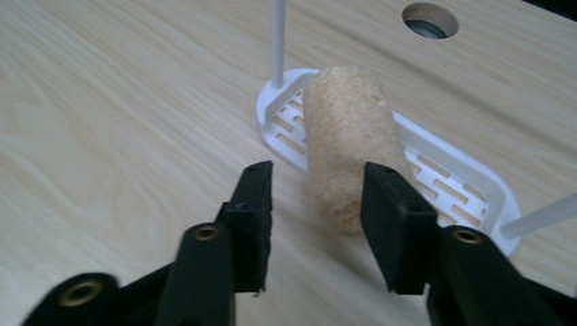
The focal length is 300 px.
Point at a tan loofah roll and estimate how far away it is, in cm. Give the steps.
Position in the image: (349, 121)
Edges: (309, 161), (397, 132)
Span in the image = √((397 − 309)² + (161 − 132)²) = 93 px
Physical span ≈ 4.6 cm
Depth = focal length × physical span ÷ span in the image = 300 × 4.6 ÷ 93 = 14.8 cm
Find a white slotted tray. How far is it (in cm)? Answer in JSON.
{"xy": [466, 190], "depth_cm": 18.0}
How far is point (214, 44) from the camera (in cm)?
23.5
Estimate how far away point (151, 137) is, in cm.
19.1
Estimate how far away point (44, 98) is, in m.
0.202
